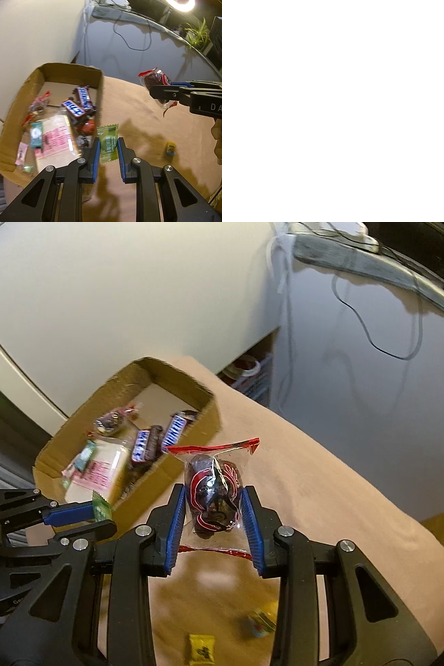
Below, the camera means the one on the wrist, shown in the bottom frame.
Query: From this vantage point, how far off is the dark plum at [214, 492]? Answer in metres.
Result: 0.101 m
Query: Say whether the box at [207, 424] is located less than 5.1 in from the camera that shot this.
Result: no
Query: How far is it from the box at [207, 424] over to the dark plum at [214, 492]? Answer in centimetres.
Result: 14.6 cm
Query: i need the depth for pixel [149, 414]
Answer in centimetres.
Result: 30.6 cm
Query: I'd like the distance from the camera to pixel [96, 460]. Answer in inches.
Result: 9.2 in
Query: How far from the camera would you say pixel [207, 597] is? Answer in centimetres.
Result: 18.6 cm
